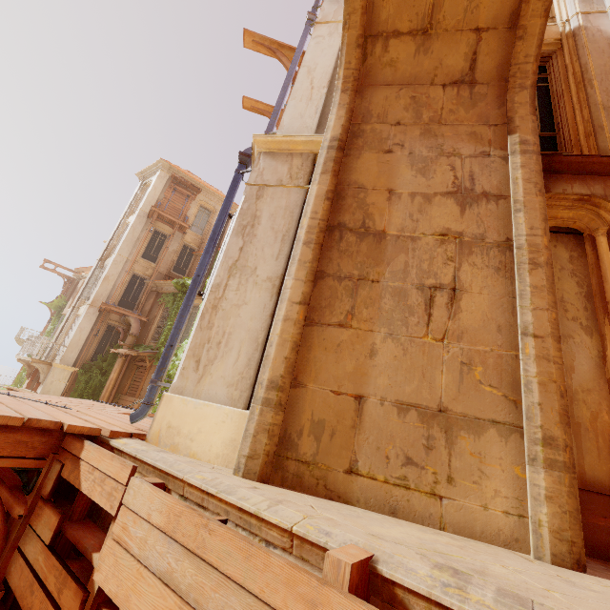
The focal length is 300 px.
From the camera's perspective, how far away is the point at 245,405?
11.1 ft

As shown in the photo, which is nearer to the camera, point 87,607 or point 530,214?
point 87,607

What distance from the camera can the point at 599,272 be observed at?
393cm

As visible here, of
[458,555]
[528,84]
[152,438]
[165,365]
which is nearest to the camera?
[458,555]

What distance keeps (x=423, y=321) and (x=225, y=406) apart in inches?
92.1

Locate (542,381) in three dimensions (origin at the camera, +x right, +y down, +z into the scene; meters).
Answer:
(2.13, 0.69, 2.73)

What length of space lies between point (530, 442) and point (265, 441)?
2291 mm

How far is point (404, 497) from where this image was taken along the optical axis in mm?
2635

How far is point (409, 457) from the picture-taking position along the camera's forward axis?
2752 millimetres

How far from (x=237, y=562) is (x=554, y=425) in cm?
268

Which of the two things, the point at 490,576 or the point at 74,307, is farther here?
the point at 74,307

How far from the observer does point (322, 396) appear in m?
3.08

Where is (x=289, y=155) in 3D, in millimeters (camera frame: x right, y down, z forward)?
(-253, -2396, 4898)

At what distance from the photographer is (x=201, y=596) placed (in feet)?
4.98

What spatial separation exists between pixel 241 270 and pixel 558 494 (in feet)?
12.6

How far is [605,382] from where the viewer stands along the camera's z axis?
3.47 meters

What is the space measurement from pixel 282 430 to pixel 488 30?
6.06 m

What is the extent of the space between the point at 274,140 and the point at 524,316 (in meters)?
4.28

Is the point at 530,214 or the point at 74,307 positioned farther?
the point at 74,307

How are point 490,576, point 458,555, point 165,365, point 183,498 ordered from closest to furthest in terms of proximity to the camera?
point 490,576
point 458,555
point 183,498
point 165,365

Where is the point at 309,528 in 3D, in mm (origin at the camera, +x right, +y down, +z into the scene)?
(23, 1207, 1646)

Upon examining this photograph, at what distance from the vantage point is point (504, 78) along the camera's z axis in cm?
438

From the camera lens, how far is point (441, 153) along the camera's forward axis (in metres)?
4.16
